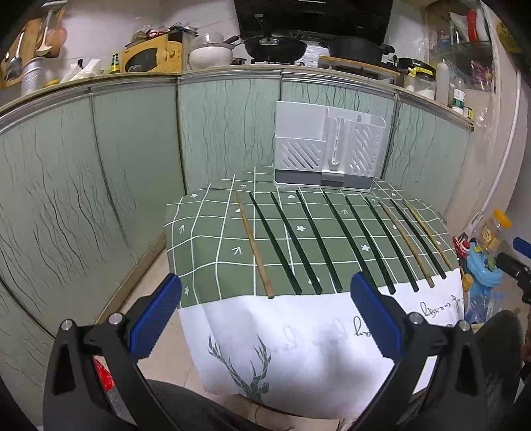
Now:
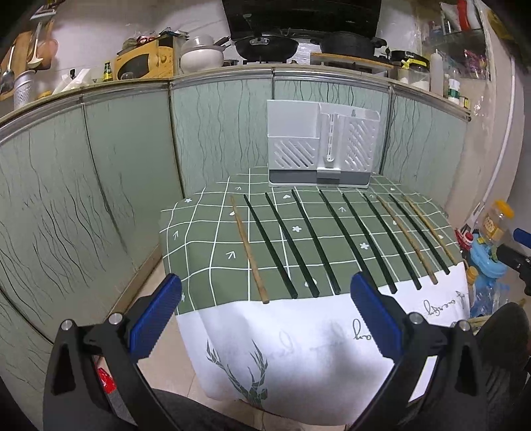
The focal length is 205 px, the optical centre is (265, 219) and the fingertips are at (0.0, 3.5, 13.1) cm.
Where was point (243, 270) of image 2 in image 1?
[249, 265]
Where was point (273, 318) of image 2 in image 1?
[277, 314]
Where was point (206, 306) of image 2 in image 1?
[211, 300]
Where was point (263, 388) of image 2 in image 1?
[265, 382]
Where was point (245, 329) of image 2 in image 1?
[250, 323]
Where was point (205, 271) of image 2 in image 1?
[211, 265]
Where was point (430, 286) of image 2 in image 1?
[427, 289]
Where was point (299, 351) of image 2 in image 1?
[303, 345]
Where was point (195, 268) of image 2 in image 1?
[201, 262]
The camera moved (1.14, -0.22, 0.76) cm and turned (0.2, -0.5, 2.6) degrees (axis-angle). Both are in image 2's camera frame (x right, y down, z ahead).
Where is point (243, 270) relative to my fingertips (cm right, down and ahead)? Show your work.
In image 1: (249, 265)
Lens distortion: small
With the camera's turn undone = (249, 265) rotated by (-0.2, 0.5, -2.6) degrees = (253, 266)
Parallax in x = 253 - 243 = 10 px
Pixels from centre = 253 - 265 = -12 px
Depth = (focal length × move right - pixels from centre × move ahead) / parallax = (205 × 1.14 - (-12) × 0.76) / 10 = (233.7 - (-9.12)) / 10 = 242.82 / 10 = 24.3 cm
Right of the camera = (x - centre x) × depth / focal length = (243 - 265) × 24.3 / 205 = -2.6 cm
Down from the camera = (y - centre y) × depth / focal length = (270 - 219) × 24.3 / 205 = 6.0 cm
Offset = (right, down, depth) - fingertips = (-2.6, 6.0, 24.3) - (0.0, 3.5, 13.1) = (-2.6, 2.5, 11.2) cm
Would the fingertips close on that exact spot? no
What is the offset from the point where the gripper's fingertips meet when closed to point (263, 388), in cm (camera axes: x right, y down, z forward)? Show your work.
In image 1: (265, 382)
Lens distortion: too large to triangulate
Depth ≈ 16.7 cm
Right of the camera ≈ -0.2 cm
Down from the camera ≈ 18.5 cm
Offset = (right, down, depth) - fingertips = (-0.2, 18.5, 16.7) - (0.0, 3.5, 13.1) = (-0.2, 15.0, 3.6) cm
Would the fingertips close on that exact spot? no
